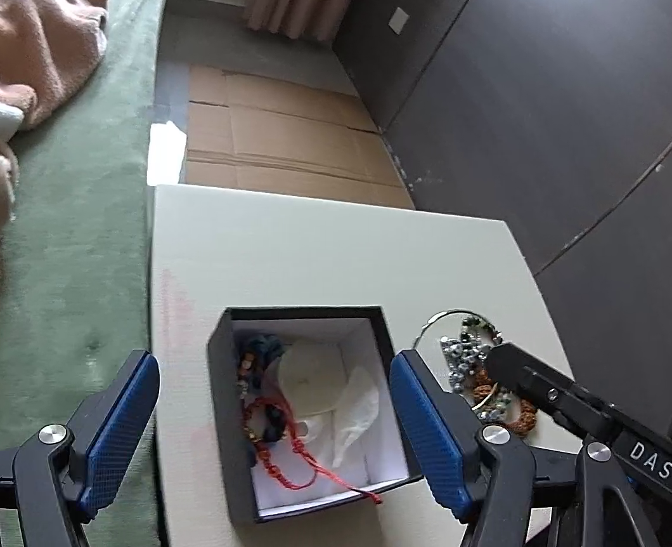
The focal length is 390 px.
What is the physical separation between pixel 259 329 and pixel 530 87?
2.980 ft

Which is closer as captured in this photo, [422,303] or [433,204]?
[422,303]

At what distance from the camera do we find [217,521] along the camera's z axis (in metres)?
0.188

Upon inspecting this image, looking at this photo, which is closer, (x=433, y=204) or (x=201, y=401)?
(x=201, y=401)

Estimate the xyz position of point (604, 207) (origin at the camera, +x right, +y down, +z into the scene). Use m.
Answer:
(0.558, -0.121, 0.656)

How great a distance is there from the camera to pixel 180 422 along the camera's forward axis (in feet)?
0.693

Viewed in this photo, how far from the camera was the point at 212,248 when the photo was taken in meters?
0.287

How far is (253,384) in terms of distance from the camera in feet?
0.746

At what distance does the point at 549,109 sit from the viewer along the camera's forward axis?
75.1 cm

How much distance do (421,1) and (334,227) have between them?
1190mm

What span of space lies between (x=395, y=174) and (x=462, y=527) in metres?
1.134

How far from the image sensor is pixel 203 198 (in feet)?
1.010

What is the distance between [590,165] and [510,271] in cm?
46.1

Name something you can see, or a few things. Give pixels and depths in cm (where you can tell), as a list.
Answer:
- bed (66, 293): 21.5 cm
- red cord bracelet (301, 464)

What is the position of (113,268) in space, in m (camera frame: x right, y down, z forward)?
(-0.155, -0.002, 0.242)

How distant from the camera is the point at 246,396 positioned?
224 mm

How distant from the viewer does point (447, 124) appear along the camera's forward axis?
1.057m

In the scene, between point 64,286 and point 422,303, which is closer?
point 64,286
